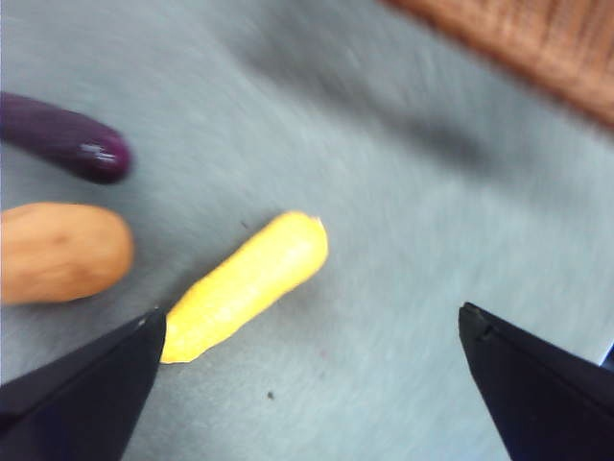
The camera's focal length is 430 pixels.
- camera range to the cob at x=245, y=284: 0.273 metres
- the spot at pixel x=376, y=18 depth: 0.434 metres
- sensor-to-spot at pixel x=100, y=383 distance: 0.097 metres
- the spot at pixel x=295, y=200-to-spot at pixel x=576, y=137 depth gap: 0.061 metres
- the spot at pixel x=430, y=426 distance to camera: 0.288 metres
- range to the spot at pixel x=515, y=56: 0.268 metres
- the spot at pixel x=104, y=384 camera range: 0.098 metres
- real distance the cob at x=245, y=284 to the spot at pixel x=430, y=426: 0.154 metres
